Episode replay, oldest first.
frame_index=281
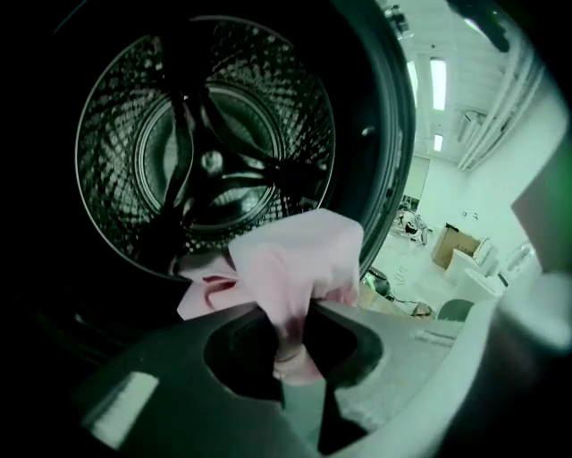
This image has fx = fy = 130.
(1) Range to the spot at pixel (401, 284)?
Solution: around 103.0 centimeters
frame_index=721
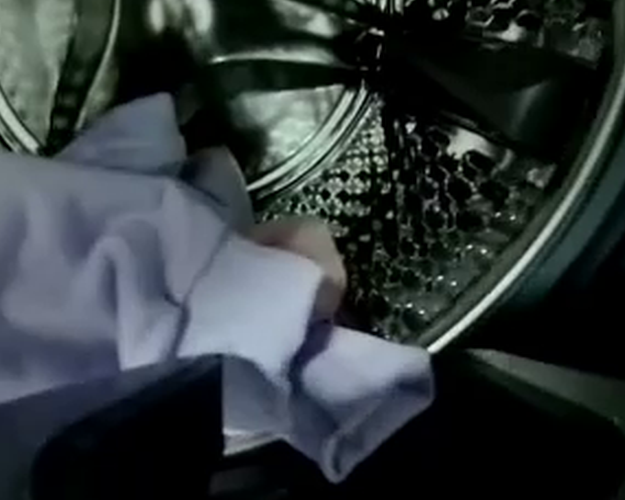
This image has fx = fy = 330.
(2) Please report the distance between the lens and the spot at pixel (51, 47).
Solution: around 26.5 centimeters
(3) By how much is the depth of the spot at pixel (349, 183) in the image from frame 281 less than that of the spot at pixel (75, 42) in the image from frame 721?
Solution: 8.9 centimeters
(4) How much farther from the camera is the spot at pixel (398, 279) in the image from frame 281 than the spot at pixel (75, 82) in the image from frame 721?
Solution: 80.2 centimeters
